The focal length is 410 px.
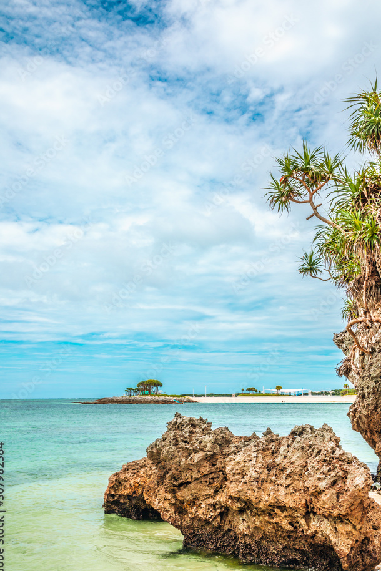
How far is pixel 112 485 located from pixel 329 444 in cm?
380

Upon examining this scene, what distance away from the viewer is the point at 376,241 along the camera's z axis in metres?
5.80

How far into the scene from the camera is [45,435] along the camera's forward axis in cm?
2190

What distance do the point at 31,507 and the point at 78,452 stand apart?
790 centimetres

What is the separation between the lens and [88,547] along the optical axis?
550cm

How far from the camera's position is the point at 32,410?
54806mm

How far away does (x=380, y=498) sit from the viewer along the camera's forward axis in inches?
259

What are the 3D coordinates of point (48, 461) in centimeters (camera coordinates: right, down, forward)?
(-453, 562, 1318)

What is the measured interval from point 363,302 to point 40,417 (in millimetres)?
38349

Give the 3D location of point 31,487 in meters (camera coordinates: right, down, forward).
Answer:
(-3.59, 4.57, 9.35)

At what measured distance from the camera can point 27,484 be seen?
970 centimetres

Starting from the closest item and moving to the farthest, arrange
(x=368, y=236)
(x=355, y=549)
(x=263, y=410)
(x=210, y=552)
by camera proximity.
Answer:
(x=355, y=549) < (x=210, y=552) < (x=368, y=236) < (x=263, y=410)

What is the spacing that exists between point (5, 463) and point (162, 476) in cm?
984

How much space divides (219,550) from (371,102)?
7030 mm

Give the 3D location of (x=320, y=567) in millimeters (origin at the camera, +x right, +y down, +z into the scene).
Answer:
(1324, 2868, 4187)

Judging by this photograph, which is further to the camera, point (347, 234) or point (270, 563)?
point (347, 234)

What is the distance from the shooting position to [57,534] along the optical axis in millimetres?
6083

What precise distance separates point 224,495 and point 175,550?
3.69 feet

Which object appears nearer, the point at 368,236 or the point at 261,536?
the point at 261,536

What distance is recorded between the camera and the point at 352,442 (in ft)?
56.2

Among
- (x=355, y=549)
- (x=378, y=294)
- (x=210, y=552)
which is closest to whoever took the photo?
(x=355, y=549)

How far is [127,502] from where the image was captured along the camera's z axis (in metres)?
6.44

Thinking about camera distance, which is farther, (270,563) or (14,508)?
(14,508)
